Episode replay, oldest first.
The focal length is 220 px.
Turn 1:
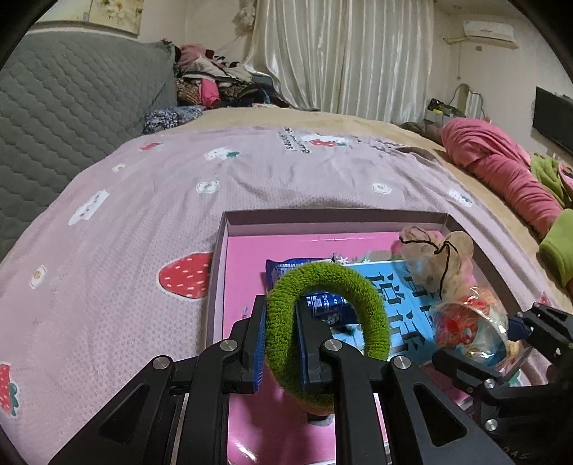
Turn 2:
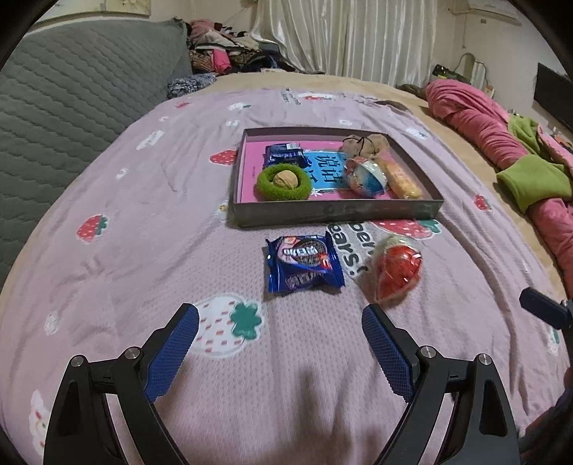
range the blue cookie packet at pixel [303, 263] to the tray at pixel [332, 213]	0.099 meters
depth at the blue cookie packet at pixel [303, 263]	0.201 meters
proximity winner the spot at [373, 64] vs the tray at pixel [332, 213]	the tray at pixel [332, 213]
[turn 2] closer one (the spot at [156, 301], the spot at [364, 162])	the spot at [156, 301]
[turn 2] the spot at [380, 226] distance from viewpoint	0.277 meters
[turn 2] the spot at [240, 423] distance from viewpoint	0.117 meters
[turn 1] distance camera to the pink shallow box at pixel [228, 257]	0.204 meters
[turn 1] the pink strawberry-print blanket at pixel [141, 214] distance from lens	0.245 meters
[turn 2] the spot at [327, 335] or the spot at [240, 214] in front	the spot at [327, 335]
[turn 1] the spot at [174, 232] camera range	0.226 meters
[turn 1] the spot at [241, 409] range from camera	0.103 meters
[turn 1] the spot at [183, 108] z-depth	0.989 meters
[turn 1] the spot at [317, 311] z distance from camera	0.145 meters
